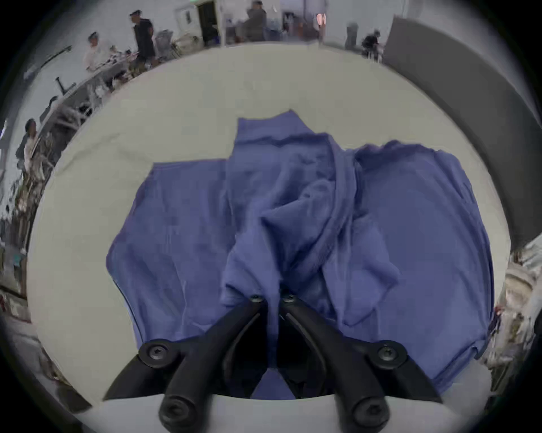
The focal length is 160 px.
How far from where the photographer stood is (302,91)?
0.707ft

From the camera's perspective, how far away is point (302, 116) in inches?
7.31

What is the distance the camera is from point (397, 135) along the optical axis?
0.624 ft

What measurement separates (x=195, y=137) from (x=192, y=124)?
3.4cm

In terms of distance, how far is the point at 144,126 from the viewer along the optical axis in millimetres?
184

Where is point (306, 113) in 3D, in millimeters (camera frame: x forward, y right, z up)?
(189, 48, 143)

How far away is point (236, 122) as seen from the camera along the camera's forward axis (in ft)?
0.582

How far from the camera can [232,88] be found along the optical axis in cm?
22.1

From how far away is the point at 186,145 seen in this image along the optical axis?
15.9cm

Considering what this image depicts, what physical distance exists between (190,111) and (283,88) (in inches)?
6.24

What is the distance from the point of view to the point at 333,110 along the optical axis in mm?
197

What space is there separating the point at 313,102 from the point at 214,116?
149mm

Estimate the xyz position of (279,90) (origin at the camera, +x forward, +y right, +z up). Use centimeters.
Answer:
(21.5, 1.3, 21.2)

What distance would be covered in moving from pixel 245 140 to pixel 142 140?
0.158m

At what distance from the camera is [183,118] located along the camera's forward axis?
18.4 centimetres

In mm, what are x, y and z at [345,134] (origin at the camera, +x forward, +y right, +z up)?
(176, 95, 106)

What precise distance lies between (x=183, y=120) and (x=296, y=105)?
165 millimetres
